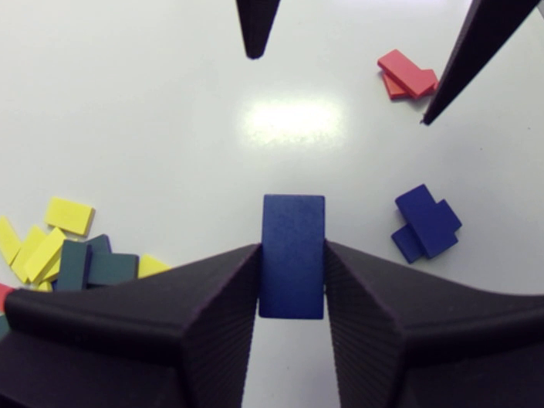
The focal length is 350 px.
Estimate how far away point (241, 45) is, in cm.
27.6
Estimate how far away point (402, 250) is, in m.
0.192
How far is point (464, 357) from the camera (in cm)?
4.3
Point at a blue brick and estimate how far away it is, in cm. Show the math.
Pixel: (292, 240)
Edges: (291, 318), (293, 195)
Span in the image = sqrt((293 - 291)^2 + (318 - 195)^2) = 123 px
Physical span: about 5.0 cm
Distance from the camera = focal length * physical span / span in the image = 350 * 5.0 / 123 = 14.2 cm
